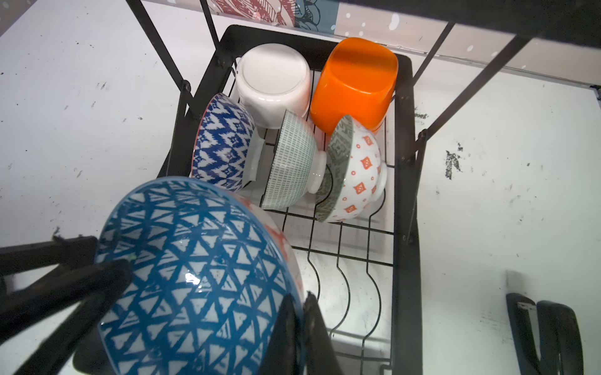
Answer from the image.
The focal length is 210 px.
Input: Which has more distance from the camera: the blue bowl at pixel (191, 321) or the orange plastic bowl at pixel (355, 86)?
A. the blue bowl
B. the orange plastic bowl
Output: B
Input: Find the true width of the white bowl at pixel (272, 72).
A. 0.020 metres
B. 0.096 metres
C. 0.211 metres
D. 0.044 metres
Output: B
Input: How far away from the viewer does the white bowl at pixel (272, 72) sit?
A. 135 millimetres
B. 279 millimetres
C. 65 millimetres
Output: B
